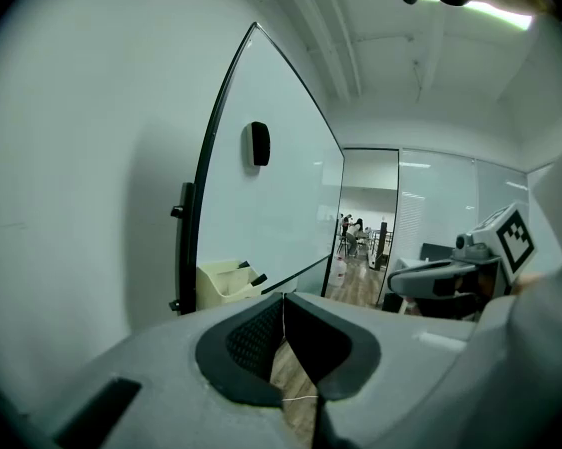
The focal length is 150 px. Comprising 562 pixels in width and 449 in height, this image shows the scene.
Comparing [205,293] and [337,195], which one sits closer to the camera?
[205,293]

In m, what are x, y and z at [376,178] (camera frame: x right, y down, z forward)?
(1.596, -0.766, 2.208)

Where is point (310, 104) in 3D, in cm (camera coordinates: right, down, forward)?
(13.9, -57.4, 59.8)

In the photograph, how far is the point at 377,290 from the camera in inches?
89.44

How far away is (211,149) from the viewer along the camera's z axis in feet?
0.915

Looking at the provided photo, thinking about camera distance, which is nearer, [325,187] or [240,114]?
[240,114]

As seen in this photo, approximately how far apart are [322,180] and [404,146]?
2.083m

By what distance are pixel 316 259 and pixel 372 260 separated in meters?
3.171

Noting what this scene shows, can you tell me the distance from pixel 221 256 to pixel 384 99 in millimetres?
3343

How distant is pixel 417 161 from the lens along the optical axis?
5.448 ft

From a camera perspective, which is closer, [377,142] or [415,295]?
[415,295]

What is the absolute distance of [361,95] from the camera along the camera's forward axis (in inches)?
80.46

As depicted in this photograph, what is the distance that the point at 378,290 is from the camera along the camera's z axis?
227.6 cm

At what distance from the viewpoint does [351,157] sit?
238.6cm

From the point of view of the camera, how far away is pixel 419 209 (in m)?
1.661

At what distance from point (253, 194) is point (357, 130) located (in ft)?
8.728

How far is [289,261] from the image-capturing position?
2.109ft

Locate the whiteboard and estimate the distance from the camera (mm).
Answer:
[274,197], 485 mm
